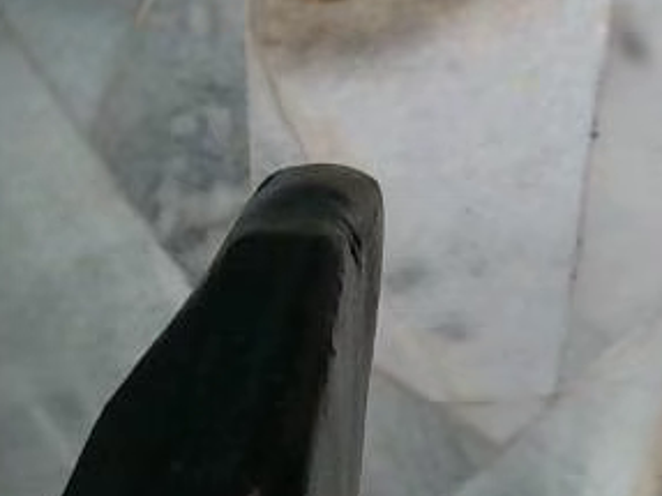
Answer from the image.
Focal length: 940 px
Could you estimate how far point <462, 28> is from the camera? Give it in millimetres.

631

how far away is the marble floor located at <423, 121> from the camera in this shot
Give it in millimetres.

652

Guess how far point <605, 128> is from the lens. Give it in millimetres.

610

distance camera point <497, 218>
Give it in millimetres.

645

Is it more than 300 millimetres from the camera to point <614, 319>? Return a boolean.

True

